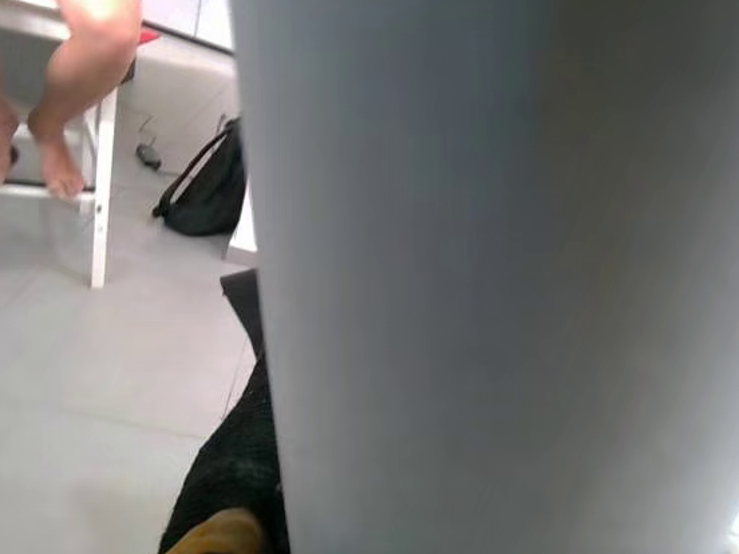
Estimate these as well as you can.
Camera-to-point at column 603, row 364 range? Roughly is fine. Roughly 47 millimetres.
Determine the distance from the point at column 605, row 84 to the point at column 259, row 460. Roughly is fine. They're about 57 millimetres apart.
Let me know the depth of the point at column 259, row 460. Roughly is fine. It's 68 millimetres away.
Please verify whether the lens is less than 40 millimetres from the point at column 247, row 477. No
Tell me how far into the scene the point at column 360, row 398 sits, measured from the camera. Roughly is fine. Estimated at 54 millimetres.
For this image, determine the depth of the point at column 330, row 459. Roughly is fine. 60 millimetres.
